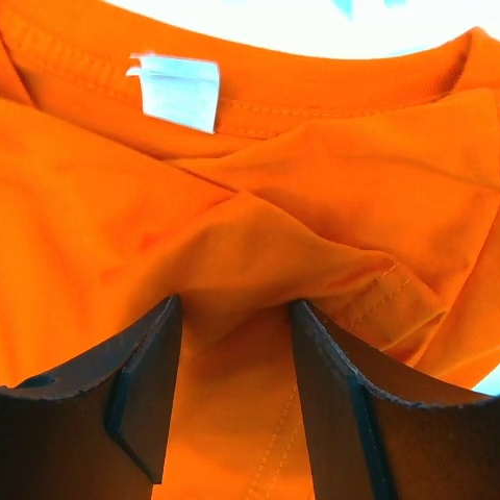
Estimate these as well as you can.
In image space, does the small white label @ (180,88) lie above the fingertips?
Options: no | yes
yes
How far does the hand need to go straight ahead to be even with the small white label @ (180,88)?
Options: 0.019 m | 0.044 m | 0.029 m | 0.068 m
0.044 m
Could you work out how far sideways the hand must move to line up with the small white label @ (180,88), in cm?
Left 1.7 cm
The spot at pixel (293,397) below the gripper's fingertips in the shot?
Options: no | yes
yes
